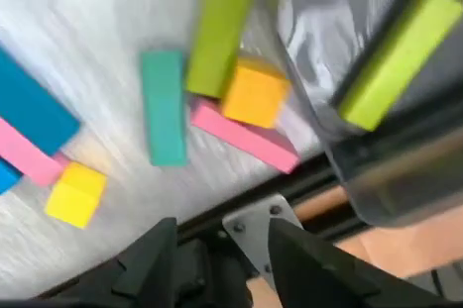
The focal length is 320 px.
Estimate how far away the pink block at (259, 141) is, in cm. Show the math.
Actual size ~ 7.7 cm
Edges: (197, 108), (298, 161)
Size in the image = sqrt((298 - 197)**2 + (161 - 108)**2) = 114 px
Depth = focal length * actual size / size in the image = 320 * 7.7 / 114 = 21.6 cm
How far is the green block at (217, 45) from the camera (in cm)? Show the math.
Actual size ~ 2.5 cm
Edges: (196, 41), (238, 50)
Size in the image = sqrt((238 - 196)**2 + (50 - 41)**2) = 43 px
Depth = focal length * actual size / size in the image = 320 * 2.5 / 43 = 18.6 cm
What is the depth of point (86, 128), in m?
0.23
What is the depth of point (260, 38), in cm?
19.1
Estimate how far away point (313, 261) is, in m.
0.07
